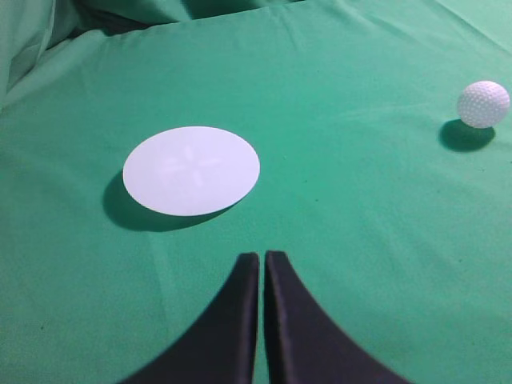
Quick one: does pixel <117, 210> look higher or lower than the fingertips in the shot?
Higher
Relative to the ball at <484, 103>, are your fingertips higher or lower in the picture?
Lower
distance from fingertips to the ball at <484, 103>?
Around 11.6in
